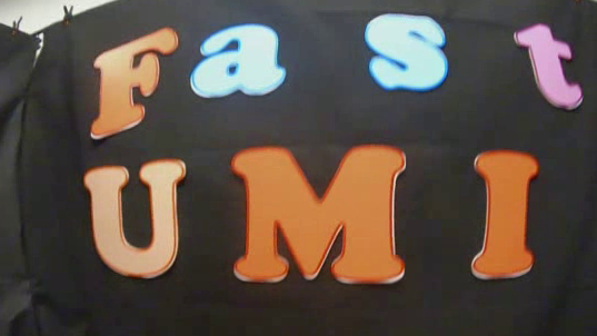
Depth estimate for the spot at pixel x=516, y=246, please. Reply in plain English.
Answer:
The spot at pixel x=516, y=246 sits about 66.9 centimetres away.
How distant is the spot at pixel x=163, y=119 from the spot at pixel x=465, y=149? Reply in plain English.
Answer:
I'd say 66.7 centimetres.
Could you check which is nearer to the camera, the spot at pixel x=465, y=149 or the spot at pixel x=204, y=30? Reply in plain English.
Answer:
the spot at pixel x=465, y=149
